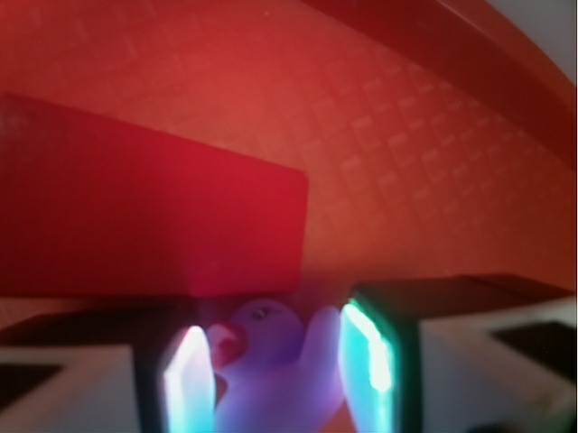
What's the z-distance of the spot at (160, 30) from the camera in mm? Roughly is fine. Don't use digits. sixty-four millimetres
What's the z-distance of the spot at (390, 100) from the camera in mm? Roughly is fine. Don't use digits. eighty millimetres
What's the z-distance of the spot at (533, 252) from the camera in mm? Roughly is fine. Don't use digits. one hundred millimetres
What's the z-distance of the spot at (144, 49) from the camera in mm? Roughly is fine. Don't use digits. sixty-four millimetres
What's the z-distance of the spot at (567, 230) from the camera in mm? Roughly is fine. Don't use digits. one hundred five millimetres
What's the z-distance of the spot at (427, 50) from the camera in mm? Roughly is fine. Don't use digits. seventy-nine millimetres
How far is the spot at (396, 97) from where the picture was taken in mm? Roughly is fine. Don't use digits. eighty millimetres
